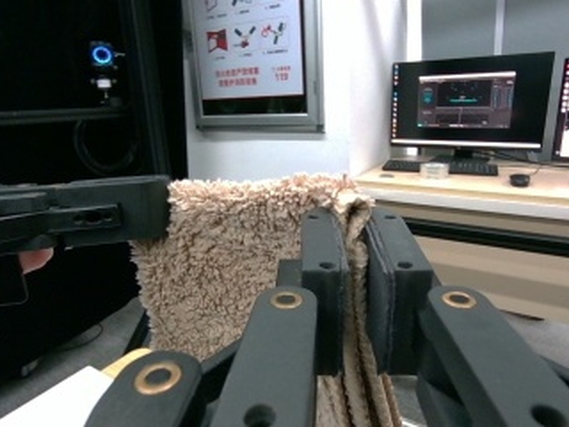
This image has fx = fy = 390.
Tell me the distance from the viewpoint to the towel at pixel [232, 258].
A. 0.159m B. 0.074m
A
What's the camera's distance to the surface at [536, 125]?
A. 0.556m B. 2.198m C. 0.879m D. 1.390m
D
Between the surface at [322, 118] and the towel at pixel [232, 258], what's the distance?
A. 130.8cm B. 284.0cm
A
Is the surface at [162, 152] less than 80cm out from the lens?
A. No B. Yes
A
